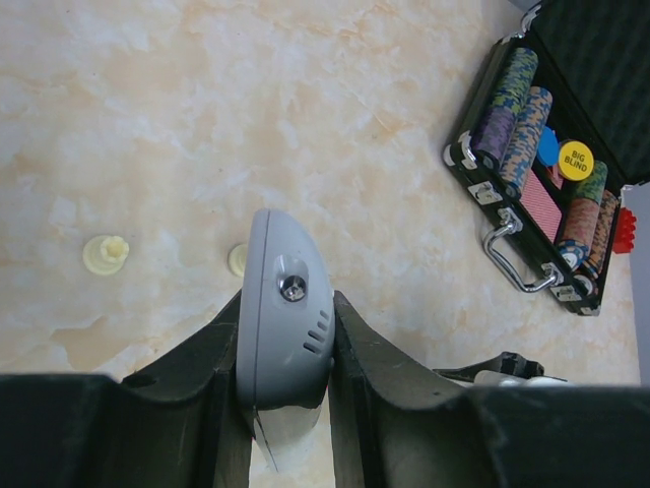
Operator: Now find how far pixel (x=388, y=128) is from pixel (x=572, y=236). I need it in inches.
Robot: The actual distance between pixel (x=572, y=236) and pixel (x=388, y=128) is close to 11.1 in.
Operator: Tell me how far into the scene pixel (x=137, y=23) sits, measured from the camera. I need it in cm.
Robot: The camera sees pixel (x=137, y=23) at a depth of 28.9 cm.
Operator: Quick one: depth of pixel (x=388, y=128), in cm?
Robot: The depth of pixel (x=388, y=128) is 42.9 cm.
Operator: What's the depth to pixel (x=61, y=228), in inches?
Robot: The camera sees pixel (x=61, y=228) at a depth of 9.7 in.
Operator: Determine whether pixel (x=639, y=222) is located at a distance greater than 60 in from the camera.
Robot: no
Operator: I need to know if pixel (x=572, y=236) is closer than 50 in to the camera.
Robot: yes
